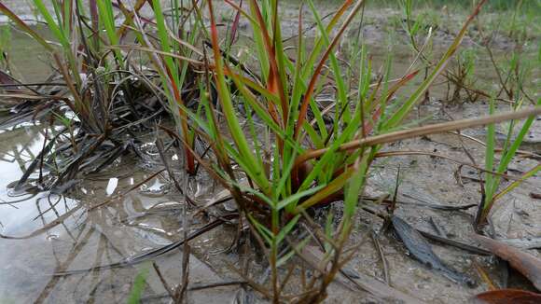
<question>From this vantage point, how far off is the clump of rush plant at column 463, row 77? (Unit: mm) Answer in a sentence.</question>
<answer>The camera's distance to the clump of rush plant at column 463, row 77 comes out to 987mm.</answer>
<question>What margin of depth does the point at column 121, row 181 have over the point at column 87, row 258? (Unit: mm) Answer in a sentence.</question>
<answer>How much farther the point at column 121, row 181 is than the point at column 87, row 258 from the camera: 122mm.</answer>
<question>Please compute the straight-line distance between the point at column 87, row 258 and the clump of rush plant at column 463, row 77. (Unit: mm) Answer in a sentence.</question>
<answer>As the crow flies, the point at column 87, row 258 to the clump of rush plant at column 463, row 77 is 659mm.</answer>
<question>distance from camera to the point at column 9, row 204? (Unit: mm) Answer in a sentence.</question>
<answer>The camera depth at the point at column 9, row 204 is 691mm.</answer>
